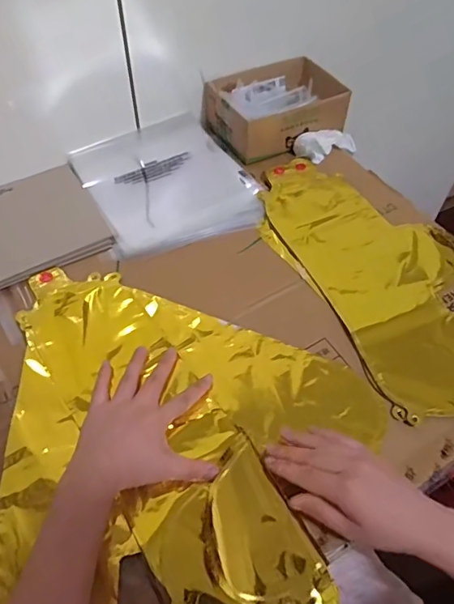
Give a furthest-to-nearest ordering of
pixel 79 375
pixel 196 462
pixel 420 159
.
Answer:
pixel 420 159 → pixel 79 375 → pixel 196 462

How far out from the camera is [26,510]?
1.366ft

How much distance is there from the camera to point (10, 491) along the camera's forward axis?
0.424 meters

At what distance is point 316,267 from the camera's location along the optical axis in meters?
0.586

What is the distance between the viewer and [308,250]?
0.599m

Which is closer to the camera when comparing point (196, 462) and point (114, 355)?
point (196, 462)

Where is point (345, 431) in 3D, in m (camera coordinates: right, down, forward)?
(0.118, 0.129, 0.469)

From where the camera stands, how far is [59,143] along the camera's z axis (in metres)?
0.677

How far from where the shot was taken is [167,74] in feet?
2.265

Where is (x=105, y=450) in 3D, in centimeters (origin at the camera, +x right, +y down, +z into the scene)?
(-10.9, 13.4, 42.5)

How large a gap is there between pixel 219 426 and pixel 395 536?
0.179 meters

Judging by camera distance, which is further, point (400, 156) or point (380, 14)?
point (400, 156)

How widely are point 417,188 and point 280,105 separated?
3.013 feet

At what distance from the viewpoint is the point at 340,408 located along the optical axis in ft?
1.577

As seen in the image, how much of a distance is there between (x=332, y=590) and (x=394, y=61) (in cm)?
135.0

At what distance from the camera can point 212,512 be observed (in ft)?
1.318

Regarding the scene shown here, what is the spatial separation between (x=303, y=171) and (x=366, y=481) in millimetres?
459

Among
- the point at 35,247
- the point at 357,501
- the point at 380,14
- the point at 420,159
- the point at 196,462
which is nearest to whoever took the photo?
the point at 357,501

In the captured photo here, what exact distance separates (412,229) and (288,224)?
6.34 inches

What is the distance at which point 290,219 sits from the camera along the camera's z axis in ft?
2.071

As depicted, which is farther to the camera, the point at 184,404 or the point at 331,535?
the point at 184,404

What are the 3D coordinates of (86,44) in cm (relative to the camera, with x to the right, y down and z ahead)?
(-18.2, -33.3, 60.9)

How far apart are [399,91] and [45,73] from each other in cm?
110.6
